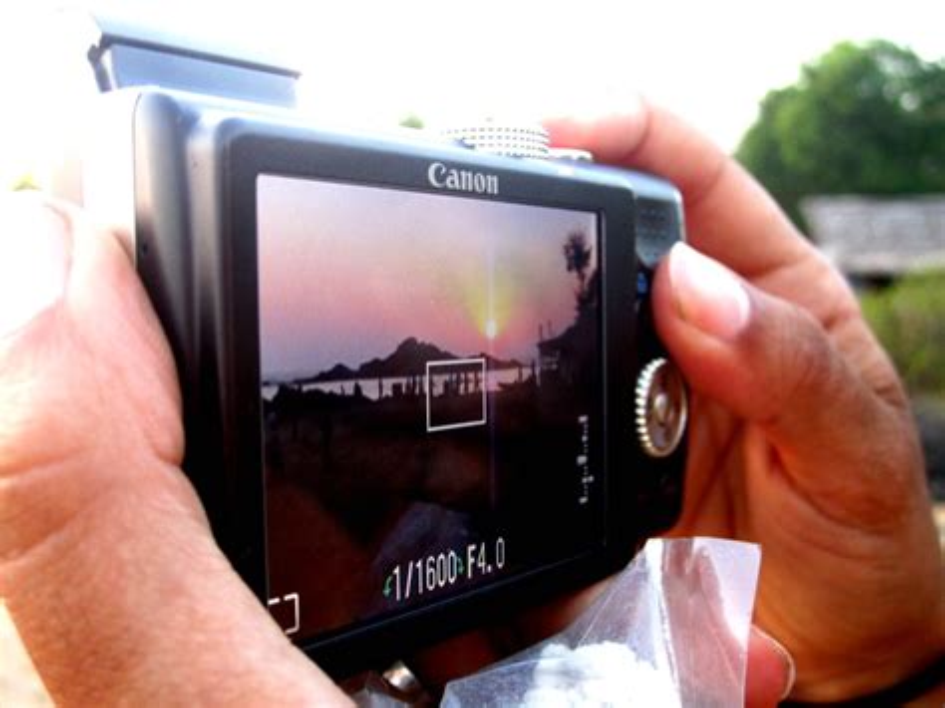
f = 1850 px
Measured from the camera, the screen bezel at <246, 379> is 19 cm away.
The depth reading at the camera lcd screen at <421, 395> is 21 cm.
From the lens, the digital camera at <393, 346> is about 20 cm away.
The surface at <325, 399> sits 20 cm from the camera.
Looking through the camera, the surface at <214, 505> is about 19 cm away.
